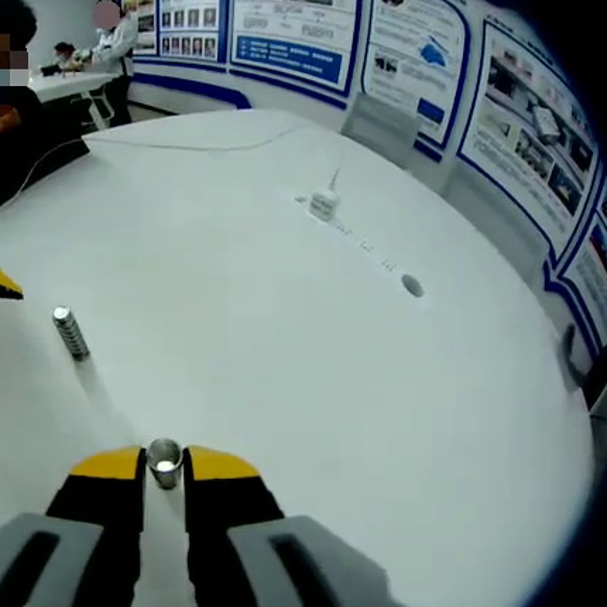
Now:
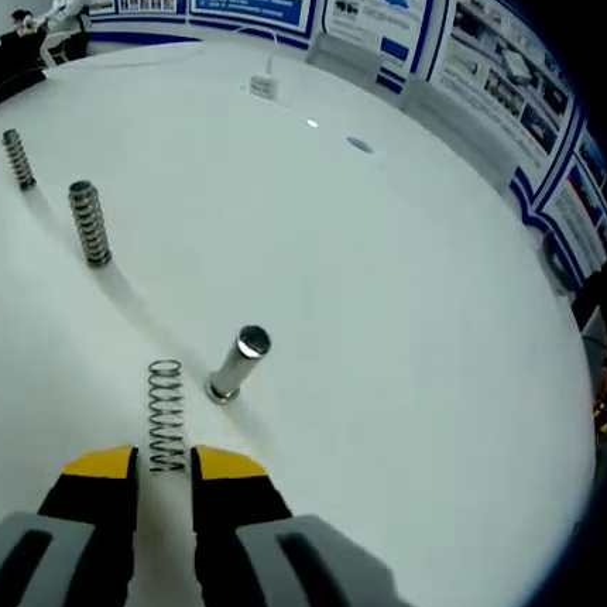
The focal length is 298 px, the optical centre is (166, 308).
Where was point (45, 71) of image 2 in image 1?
[88, 140]
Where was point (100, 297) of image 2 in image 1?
[168, 513]
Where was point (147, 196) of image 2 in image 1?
[210, 396]
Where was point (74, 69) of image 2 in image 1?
[119, 144]
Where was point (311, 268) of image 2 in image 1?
[345, 477]
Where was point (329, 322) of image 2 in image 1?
[347, 525]
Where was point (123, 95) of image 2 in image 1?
[177, 205]
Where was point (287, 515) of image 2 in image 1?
on the gripper
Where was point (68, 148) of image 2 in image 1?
[123, 298]
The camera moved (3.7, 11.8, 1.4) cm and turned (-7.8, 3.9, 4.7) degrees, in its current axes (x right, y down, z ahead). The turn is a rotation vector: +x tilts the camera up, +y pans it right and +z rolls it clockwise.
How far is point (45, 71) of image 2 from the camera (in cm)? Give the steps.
In image 1: (88, 140)
Lens distortion: too large to triangulate
Estimated depth ≈ 49.4 cm
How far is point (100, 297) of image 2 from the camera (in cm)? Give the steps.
In image 1: (168, 513)
Lens distortion: too large to triangulate
Estimated depth ≈ 16.6 cm
